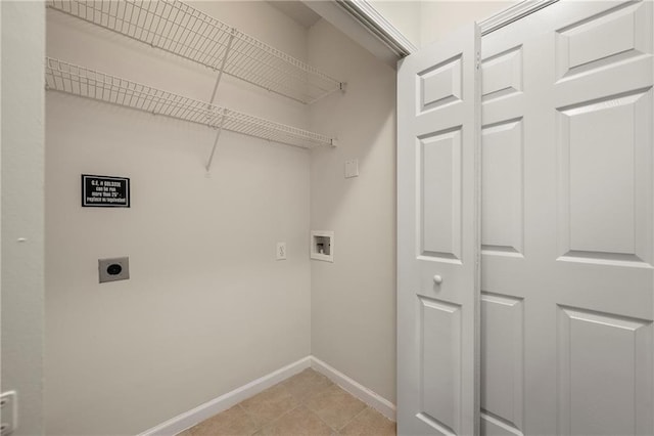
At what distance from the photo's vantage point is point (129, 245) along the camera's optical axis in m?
1.31

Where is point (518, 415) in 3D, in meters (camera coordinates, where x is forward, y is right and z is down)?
(1.11, 0.80, 0.82)

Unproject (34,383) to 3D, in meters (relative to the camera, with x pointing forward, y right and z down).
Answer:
(0.45, -0.49, 0.28)

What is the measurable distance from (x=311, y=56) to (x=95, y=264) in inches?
75.9

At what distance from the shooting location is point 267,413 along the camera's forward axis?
5.21 ft

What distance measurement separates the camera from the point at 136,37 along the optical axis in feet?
4.39

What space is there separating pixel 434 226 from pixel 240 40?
147cm

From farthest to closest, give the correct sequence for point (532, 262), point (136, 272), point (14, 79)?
point (136, 272), point (532, 262), point (14, 79)

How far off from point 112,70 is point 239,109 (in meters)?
0.63

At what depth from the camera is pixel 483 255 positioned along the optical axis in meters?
1.21

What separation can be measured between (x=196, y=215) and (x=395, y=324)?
1321 mm

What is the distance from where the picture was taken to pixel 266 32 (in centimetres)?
182

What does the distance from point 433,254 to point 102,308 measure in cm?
159

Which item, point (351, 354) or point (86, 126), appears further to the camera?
point (351, 354)

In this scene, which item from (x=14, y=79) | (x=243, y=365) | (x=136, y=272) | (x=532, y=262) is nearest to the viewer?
(x=14, y=79)

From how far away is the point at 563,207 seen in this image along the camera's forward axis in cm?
100

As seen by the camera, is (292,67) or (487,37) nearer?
(487,37)

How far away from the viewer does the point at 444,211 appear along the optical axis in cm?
121

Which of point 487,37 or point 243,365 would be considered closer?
point 487,37

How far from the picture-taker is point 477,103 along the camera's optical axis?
1135 mm

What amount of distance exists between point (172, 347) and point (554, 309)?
71.8 inches

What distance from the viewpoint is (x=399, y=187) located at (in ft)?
4.46

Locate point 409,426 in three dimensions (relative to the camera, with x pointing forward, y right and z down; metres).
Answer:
(1.35, 0.42, 1.06)
